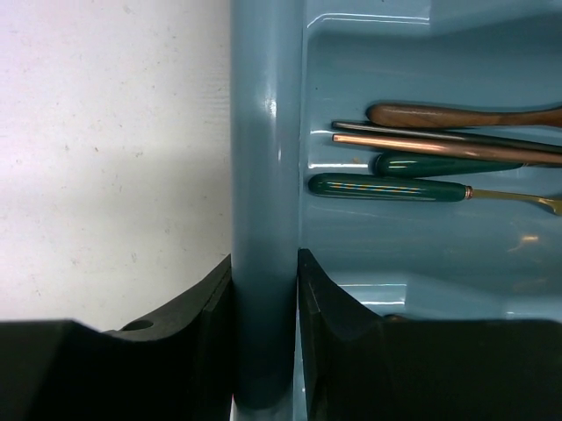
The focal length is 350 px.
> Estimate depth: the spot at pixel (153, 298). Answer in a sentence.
The distance between the camera and the spot at pixel (153, 298) comes out to 20 cm.
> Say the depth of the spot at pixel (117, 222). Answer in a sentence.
The distance from the camera to the spot at pixel (117, 222) is 19 cm.
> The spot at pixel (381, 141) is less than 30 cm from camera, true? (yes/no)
yes
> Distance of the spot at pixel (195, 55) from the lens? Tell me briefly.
The spot at pixel (195, 55) sits 18 cm from the camera.
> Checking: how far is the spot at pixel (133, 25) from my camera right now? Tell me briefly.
The depth of the spot at pixel (133, 25) is 17 cm.
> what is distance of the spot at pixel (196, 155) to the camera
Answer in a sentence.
The camera is separated from the spot at pixel (196, 155) by 19 cm.
